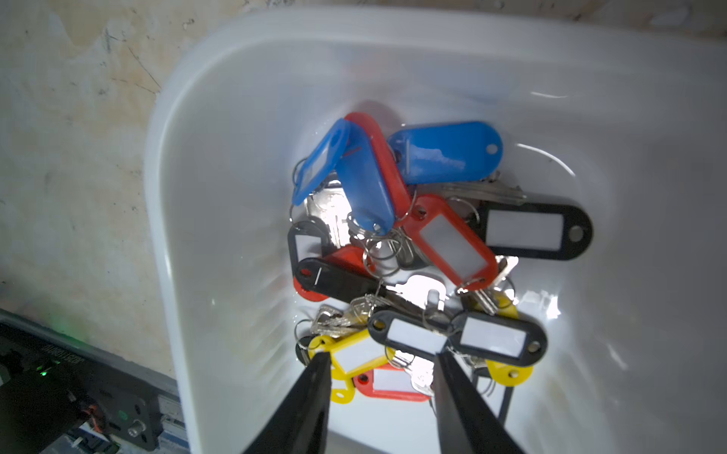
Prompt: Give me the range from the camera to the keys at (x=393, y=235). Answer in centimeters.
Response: I'd estimate 11.7 cm.

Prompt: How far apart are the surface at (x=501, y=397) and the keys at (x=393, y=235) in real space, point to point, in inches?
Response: Close to 4.3 in.

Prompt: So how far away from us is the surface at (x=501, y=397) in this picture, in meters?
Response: Estimated at 0.142 m.

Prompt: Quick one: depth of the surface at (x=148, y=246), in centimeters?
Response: It's roughly 17.3 cm from the lens.

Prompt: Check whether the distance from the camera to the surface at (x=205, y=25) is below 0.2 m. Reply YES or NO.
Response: YES

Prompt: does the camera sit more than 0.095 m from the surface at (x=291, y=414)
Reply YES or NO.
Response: NO

